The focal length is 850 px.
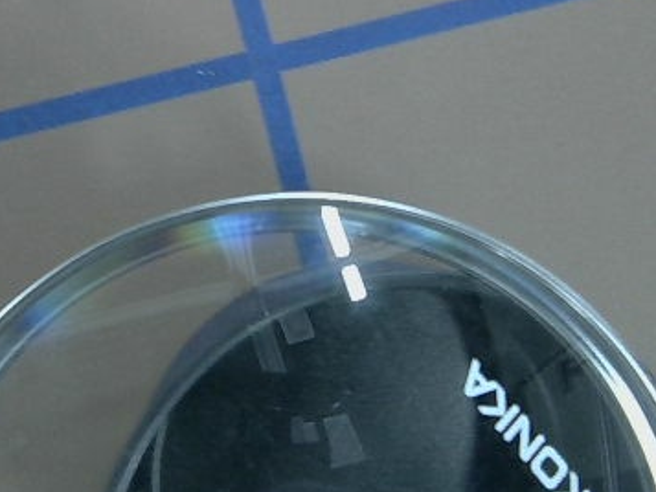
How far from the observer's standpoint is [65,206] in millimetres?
294

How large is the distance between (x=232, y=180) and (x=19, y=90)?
81 mm

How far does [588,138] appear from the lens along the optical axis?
0.320m

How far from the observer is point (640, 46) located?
1.047 ft

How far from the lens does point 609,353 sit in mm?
224

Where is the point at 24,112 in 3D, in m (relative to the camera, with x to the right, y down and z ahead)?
(-0.106, -0.046, 0.289)

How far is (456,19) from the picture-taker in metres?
0.308

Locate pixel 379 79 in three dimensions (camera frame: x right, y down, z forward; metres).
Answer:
(0.018, -0.060, 0.306)

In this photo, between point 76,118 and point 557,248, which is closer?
point 76,118

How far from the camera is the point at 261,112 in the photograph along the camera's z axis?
30.1 centimetres

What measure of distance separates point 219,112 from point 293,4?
1.84 inches

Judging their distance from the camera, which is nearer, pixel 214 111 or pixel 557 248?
pixel 214 111

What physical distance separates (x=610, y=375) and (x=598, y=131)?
12.3 cm

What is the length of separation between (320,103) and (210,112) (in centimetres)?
4.0

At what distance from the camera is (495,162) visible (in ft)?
1.036

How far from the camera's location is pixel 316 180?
307 millimetres

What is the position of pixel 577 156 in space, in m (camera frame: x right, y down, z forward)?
(0.091, -0.033, 0.320)

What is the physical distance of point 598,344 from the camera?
0.731ft

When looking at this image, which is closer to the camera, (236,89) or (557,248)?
(236,89)

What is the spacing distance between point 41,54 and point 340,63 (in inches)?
4.16

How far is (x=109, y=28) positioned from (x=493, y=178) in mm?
148
